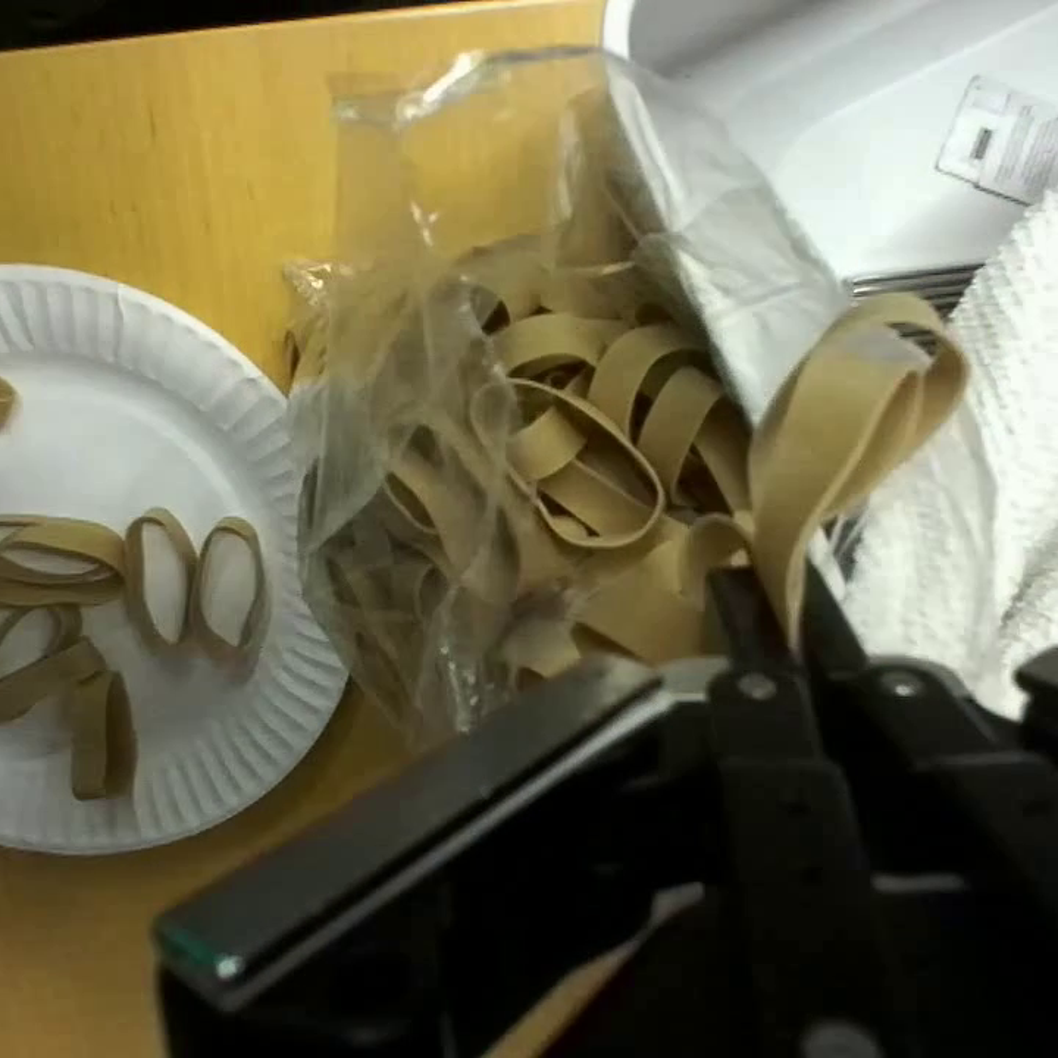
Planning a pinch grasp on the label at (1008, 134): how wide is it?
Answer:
Roughly 4 cm.
